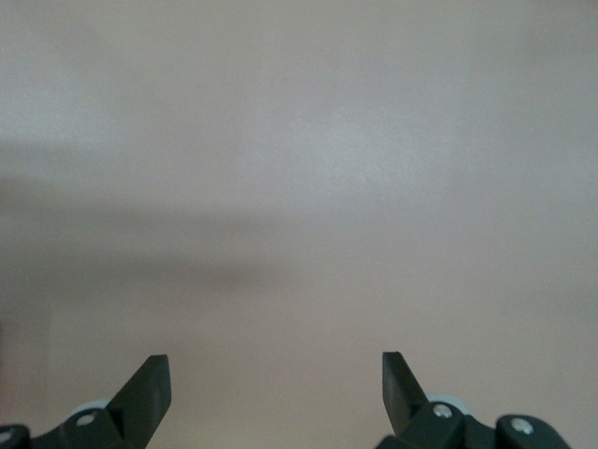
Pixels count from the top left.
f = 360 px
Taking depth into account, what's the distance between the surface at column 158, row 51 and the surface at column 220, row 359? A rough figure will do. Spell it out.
Five hundred ten millimetres
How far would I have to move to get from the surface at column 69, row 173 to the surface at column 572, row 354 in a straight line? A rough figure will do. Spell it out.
Nine hundred eight millimetres
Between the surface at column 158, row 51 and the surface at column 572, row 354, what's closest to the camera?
The surface at column 158, row 51
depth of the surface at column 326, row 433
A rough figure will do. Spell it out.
Six hundred fifty millimetres
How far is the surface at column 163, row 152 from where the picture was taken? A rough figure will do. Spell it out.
Five hundred seventy-two millimetres
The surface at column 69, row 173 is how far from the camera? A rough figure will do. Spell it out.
Five hundred seventy-four millimetres
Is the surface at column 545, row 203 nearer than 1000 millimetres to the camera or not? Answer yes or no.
Yes
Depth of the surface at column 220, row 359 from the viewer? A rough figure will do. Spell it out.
Six hundred twenty-six millimetres
